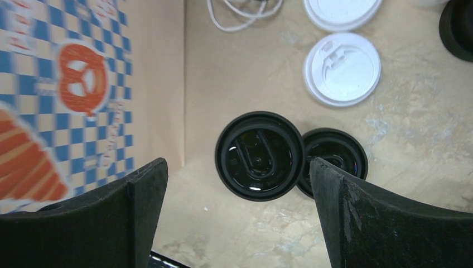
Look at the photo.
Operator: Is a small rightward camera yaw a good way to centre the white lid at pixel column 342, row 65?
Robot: Yes
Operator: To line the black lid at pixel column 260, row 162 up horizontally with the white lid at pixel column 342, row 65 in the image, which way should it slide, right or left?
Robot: Right
